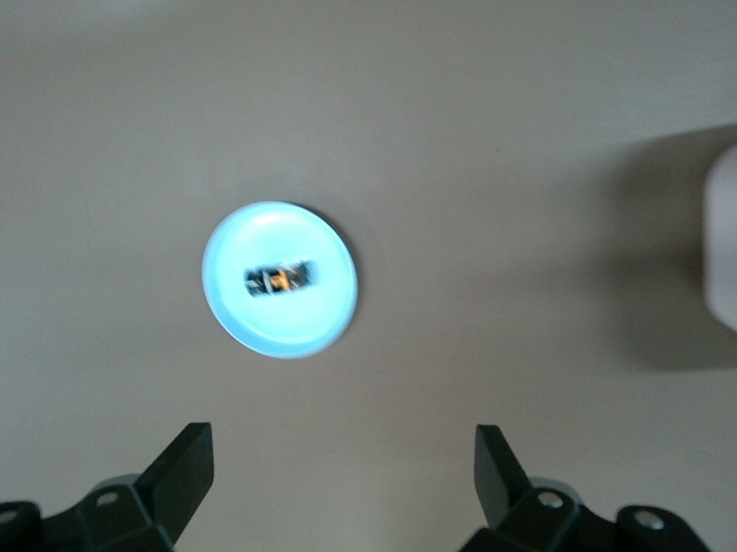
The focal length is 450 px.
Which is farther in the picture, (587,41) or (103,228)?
(103,228)

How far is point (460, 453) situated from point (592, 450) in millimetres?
157

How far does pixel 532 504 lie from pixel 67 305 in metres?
0.664

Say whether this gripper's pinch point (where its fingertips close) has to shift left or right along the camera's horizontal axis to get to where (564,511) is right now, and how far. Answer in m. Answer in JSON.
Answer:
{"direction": "right", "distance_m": 0.054}

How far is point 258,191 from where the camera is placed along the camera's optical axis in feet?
1.712

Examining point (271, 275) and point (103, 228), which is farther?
point (103, 228)

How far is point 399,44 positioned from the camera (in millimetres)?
465

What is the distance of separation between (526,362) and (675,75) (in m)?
0.331

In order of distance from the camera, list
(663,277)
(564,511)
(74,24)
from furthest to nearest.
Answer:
(74,24) → (663,277) → (564,511)

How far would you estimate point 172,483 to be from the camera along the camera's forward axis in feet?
0.395

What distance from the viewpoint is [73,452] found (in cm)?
64.9

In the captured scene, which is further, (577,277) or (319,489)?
(319,489)

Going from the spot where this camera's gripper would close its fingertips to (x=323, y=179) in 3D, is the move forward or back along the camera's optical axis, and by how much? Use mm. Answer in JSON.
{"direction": "forward", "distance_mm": 344}

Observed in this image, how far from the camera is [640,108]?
44.5 centimetres

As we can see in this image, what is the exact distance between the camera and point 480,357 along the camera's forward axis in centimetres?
52.6

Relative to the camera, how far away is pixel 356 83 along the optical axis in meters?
0.479

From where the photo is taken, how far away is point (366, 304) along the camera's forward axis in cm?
53.3

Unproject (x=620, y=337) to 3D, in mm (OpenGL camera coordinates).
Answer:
(278, -64, -497)

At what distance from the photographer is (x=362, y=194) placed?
1.657 feet

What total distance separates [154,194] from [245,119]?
0.150 metres

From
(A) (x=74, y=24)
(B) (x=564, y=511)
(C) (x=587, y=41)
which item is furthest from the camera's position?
(A) (x=74, y=24)

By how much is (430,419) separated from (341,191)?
297mm

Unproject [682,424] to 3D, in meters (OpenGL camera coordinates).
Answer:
(0.357, -0.166, -0.509)

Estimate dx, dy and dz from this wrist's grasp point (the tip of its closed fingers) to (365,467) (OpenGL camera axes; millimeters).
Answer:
(2, -182, -418)

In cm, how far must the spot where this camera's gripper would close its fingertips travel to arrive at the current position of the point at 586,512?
8.5

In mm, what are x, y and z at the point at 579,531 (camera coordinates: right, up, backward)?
(46, -56, -98)

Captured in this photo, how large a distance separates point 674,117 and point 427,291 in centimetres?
30.5
